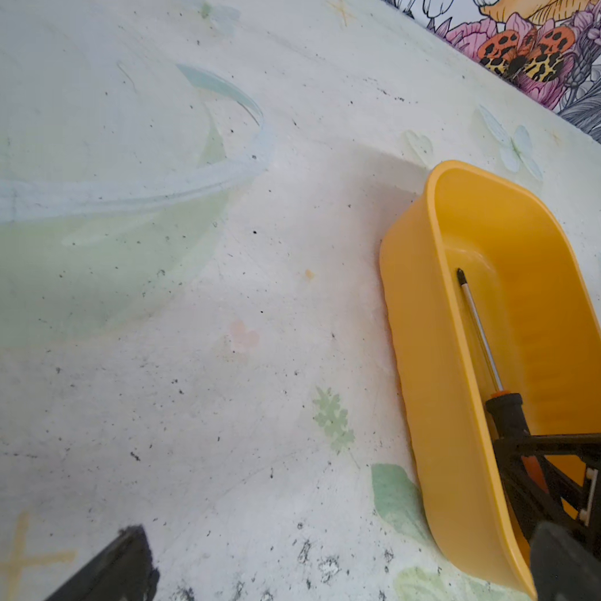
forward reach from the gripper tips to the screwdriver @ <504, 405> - 161 mm
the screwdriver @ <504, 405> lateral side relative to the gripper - Right
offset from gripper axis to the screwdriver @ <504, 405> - Right by 111 mm, down by 79 mm
